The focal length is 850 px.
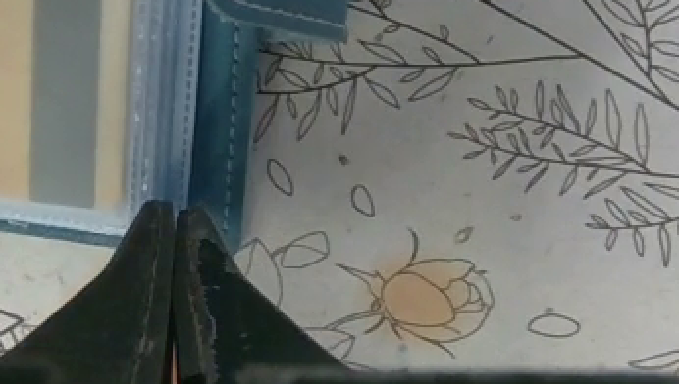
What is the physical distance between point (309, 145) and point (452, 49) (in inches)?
1.19

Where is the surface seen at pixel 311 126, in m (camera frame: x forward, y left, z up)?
(0.156, 0.006, 0.012)

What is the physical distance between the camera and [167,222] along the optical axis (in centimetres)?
13.1

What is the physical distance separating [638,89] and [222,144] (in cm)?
7.0

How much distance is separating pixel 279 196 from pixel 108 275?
0.057 metres

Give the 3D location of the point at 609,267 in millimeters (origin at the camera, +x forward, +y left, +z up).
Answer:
(158, -45, -13)

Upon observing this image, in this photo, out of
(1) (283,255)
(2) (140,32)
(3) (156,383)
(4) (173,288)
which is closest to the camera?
(3) (156,383)

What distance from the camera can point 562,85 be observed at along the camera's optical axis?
15.1cm

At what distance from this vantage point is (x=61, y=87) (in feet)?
0.471

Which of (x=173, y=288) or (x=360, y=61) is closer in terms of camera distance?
(x=173, y=288)

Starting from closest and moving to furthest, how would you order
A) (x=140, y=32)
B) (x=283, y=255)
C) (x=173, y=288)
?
(x=173, y=288), (x=140, y=32), (x=283, y=255)

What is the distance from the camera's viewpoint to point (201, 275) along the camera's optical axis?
10.7 centimetres

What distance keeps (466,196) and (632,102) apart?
3.1 centimetres

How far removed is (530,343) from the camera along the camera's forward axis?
0.162 m

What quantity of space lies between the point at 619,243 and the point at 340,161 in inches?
1.93

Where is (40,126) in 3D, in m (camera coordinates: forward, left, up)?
(0.145, 0.054, 0.012)

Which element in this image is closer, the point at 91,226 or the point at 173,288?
the point at 173,288

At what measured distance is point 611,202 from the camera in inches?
6.13

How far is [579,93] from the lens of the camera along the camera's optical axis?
15.2 cm

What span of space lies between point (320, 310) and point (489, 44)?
2.25 inches

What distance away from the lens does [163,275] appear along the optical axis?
0.353ft

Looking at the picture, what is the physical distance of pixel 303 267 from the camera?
0.530ft

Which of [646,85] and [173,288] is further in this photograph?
[646,85]
